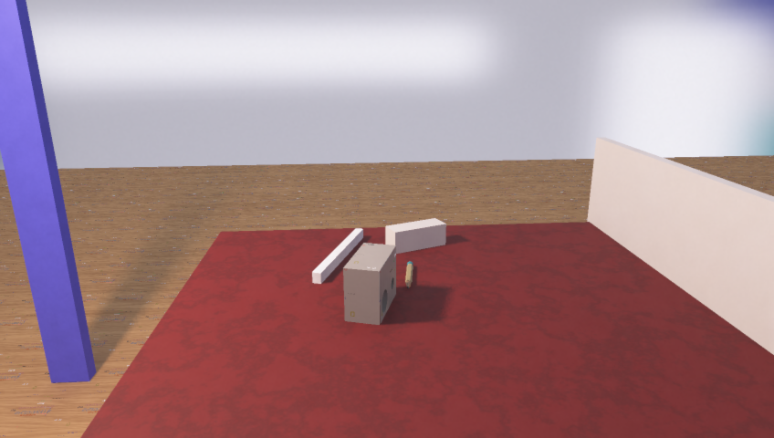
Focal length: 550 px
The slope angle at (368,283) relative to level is 90 deg.
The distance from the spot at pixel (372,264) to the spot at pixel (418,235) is 12 in.
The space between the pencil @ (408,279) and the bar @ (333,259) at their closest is 5 in.
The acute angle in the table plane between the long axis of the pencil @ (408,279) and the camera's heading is 4 deg.
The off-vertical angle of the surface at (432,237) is 0 deg.
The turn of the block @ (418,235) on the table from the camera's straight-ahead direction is 63 deg.
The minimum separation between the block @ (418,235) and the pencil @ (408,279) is 3 in.
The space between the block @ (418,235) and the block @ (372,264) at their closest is 7 in.
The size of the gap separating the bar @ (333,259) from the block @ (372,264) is 3 in.
